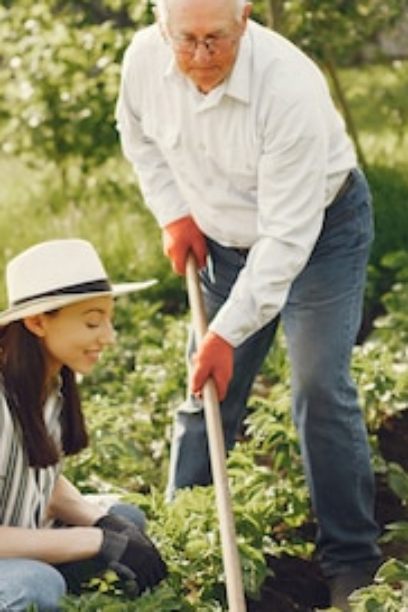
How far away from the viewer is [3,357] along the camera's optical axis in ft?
13.2

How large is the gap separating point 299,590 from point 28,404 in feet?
3.98

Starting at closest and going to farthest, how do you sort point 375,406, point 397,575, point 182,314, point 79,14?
1. point 397,575
2. point 375,406
3. point 182,314
4. point 79,14

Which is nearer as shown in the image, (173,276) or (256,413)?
(256,413)

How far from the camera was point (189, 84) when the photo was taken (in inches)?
178

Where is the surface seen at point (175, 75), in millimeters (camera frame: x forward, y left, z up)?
(4549, 73, 601)

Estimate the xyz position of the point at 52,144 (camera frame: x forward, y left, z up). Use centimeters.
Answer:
(845, 73, 78)

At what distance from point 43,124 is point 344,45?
4.91 ft

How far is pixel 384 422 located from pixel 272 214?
1.88 metres

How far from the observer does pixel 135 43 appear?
185 inches

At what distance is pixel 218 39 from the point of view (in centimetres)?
422

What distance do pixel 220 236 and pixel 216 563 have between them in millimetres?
927

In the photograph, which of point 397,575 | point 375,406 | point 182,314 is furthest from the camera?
point 182,314

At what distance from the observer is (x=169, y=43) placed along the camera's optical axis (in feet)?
14.5

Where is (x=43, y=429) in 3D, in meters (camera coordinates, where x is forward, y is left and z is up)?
(4.05, 0.37, -0.28)

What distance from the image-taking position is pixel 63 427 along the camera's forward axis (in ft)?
13.9

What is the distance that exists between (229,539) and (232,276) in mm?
970

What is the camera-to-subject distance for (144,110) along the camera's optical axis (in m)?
4.77

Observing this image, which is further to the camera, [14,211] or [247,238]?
[14,211]

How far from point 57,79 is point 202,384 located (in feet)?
13.5

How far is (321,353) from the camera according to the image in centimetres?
461

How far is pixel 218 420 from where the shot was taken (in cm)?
427

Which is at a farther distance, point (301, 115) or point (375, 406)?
point (375, 406)
